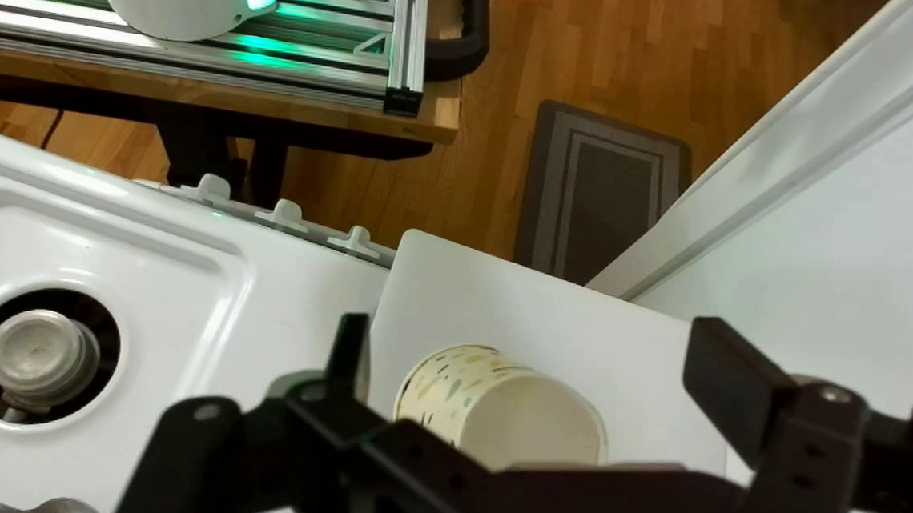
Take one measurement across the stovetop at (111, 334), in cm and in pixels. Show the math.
Physical size: about 22.9 cm
Edge pixels: (57, 495), (160, 192)
Size in pixels = sqrt((160 - 57)^2 + (495 - 192)^2) = 320 px
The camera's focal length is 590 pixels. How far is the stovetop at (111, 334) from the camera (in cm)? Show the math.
Distance from the camera = focal length * physical size / size in pixels = 590 * 22.9 / 320 = 42.2 cm
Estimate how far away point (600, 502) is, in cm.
8.8
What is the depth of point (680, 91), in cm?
202.9
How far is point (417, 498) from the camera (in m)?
0.081
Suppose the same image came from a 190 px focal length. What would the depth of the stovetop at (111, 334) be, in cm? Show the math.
Distance from the camera = focal length * physical size / size in pixels = 190 * 22.9 / 320 = 13.6 cm
